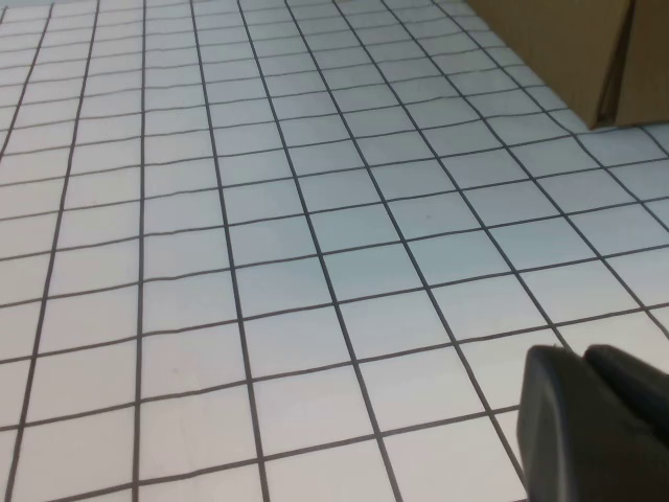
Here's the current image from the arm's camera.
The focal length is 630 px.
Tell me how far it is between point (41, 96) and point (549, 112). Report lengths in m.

0.378 meters.

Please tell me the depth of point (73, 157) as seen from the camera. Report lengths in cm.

42.1 centimeters.

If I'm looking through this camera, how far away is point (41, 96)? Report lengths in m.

0.489 meters.

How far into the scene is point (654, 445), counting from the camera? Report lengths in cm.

8.2 centimeters.

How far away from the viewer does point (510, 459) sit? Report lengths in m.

0.245 meters.

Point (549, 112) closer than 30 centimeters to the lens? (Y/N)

N.

